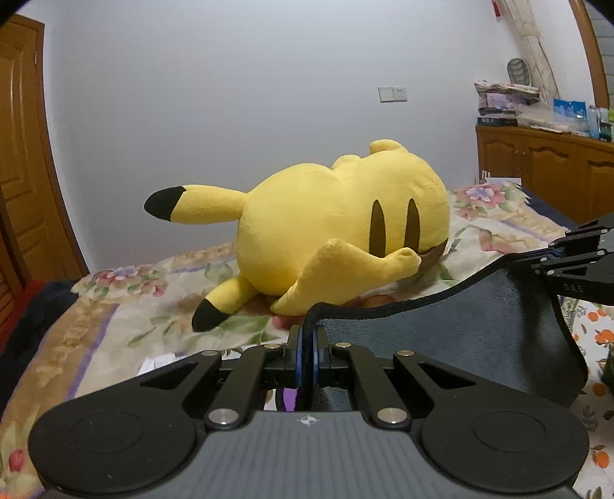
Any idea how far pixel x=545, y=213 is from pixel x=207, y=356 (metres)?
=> approx. 0.927 m
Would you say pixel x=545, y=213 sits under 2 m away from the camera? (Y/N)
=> Y
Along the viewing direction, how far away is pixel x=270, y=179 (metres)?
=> approx. 0.445 m
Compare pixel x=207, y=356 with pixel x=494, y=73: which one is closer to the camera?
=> pixel x=207, y=356
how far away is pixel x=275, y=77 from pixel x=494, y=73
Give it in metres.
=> approx. 1.443 m
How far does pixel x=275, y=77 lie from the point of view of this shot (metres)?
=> approx. 1.188 m
